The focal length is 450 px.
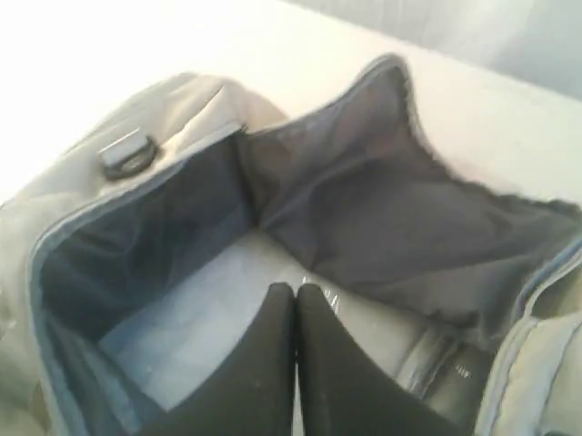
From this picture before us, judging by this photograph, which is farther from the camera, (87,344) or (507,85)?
(507,85)

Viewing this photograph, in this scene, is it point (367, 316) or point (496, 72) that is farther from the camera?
point (496, 72)

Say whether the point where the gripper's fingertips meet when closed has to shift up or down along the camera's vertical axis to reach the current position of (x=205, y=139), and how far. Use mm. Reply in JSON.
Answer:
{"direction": "up", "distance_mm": 84}

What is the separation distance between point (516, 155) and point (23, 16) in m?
0.912

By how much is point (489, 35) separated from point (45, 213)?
68.7 centimetres

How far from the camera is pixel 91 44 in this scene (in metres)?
0.798

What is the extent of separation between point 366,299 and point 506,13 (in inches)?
21.15

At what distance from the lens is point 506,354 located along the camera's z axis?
26.1 cm

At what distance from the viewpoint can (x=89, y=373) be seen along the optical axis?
1.019ft

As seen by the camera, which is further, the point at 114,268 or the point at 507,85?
the point at 507,85

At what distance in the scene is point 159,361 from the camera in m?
0.367

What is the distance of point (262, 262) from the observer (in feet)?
1.392

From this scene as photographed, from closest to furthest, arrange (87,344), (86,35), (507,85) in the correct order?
(87,344)
(507,85)
(86,35)

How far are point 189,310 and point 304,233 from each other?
126 mm

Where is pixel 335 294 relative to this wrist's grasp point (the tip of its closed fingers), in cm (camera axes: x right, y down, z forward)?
(3.9, 5.2, 28.0)

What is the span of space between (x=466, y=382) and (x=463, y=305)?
6.2 cm

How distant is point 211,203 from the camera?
0.411 meters

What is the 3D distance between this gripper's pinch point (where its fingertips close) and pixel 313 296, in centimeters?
1.8

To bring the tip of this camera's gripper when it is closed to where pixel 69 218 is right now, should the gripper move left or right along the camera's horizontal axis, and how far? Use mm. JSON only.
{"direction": "left", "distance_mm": 161}

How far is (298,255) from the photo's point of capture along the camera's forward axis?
0.418 meters

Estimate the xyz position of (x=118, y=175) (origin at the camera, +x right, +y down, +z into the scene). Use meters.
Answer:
(-0.137, -0.019, 0.359)

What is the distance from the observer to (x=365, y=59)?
2.364 feet

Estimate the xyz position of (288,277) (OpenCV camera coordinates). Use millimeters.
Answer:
(-1, 72, 413)

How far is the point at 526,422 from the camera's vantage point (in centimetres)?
23.5

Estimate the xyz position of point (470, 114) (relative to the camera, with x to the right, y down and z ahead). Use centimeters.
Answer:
(24.6, -11.5, 61.5)

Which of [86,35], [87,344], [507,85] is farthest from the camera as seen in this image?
[86,35]

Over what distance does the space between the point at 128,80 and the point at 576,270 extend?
0.654 m
